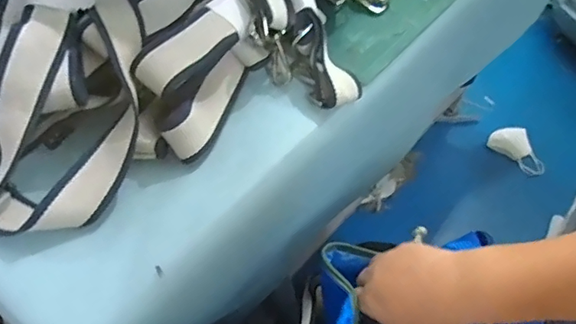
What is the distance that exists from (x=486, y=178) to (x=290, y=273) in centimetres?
69.5

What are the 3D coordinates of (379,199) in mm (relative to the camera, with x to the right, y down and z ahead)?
(221, 95, 1189)

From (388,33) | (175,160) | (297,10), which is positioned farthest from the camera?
(388,33)

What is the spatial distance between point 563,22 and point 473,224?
0.737m

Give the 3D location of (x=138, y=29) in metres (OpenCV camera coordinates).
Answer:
(-0.119, -0.104, 0.416)

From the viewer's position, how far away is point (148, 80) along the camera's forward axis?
1.309ft

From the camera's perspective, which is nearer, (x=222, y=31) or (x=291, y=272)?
(x=222, y=31)

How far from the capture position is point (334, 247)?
0.498 meters

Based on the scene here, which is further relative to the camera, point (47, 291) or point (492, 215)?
point (492, 215)

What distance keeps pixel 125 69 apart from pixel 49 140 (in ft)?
0.304

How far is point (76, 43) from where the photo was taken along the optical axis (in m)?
0.412

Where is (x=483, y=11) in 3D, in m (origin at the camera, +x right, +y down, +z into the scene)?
(0.465, -0.351, 1.205)

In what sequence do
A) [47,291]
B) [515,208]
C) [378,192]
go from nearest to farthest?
[47,291] → [378,192] → [515,208]

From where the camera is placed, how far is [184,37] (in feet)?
1.354

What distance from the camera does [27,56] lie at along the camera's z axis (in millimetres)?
381

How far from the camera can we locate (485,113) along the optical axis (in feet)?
4.624

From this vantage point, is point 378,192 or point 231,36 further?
point 378,192

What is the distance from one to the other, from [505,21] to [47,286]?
121.9 cm

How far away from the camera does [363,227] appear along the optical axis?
119.2 centimetres

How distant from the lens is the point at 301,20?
45.9 centimetres

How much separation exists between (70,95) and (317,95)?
200mm

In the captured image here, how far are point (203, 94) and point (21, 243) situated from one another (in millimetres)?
180

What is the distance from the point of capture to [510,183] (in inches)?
52.31
